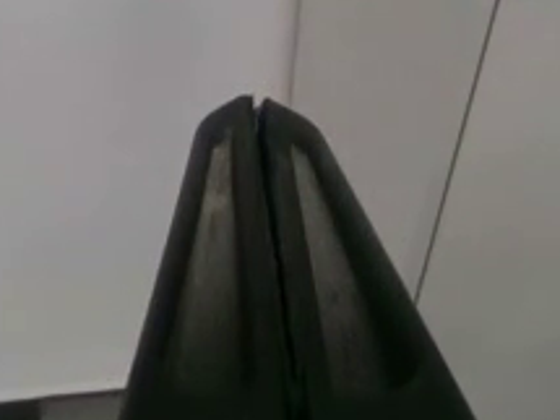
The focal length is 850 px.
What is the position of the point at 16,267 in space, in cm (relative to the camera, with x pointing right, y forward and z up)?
(-22.4, 70.4, -4.8)

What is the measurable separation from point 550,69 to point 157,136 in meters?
0.367

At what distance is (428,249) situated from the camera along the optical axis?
0.383 metres

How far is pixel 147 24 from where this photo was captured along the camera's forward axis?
56.7 centimetres

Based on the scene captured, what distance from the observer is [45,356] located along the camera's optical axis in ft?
2.604

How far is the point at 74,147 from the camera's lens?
62.7cm

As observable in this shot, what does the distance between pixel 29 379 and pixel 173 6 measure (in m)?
0.429

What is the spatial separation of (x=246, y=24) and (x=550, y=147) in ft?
0.930

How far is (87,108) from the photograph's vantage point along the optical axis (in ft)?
1.983

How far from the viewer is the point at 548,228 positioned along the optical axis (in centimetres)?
39.5

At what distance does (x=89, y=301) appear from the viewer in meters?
0.753

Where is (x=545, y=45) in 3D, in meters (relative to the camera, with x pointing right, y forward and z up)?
(0.094, 0.314, 0.059)

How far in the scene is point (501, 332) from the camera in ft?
1.483

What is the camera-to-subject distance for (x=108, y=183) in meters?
0.659

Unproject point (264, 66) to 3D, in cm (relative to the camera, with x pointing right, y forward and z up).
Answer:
(-1.3, 61.1, 10.4)
